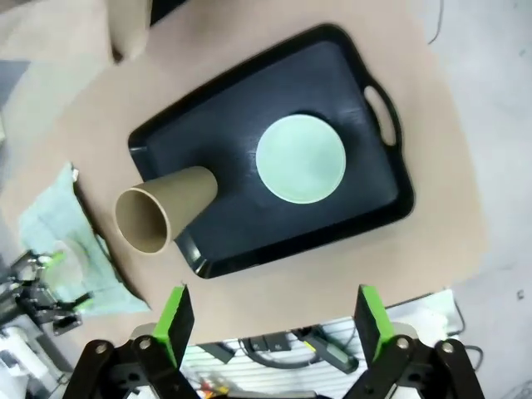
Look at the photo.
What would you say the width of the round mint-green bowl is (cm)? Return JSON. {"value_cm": 11.3}
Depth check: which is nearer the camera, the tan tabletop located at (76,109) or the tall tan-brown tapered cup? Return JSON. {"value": "tall tan-brown tapered cup"}
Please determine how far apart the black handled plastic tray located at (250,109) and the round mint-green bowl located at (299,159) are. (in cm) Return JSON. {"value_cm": 11.2}
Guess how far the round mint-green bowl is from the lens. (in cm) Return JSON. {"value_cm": 38.0}
